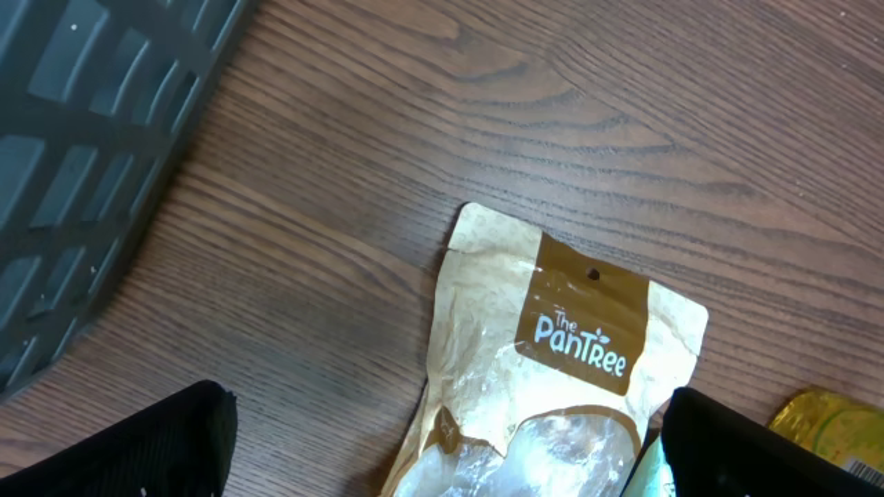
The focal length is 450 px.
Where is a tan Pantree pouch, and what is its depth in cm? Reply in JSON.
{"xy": [567, 338], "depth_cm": 21.4}
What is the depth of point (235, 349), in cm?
23.1
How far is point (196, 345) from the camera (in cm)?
22.9
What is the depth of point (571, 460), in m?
0.223
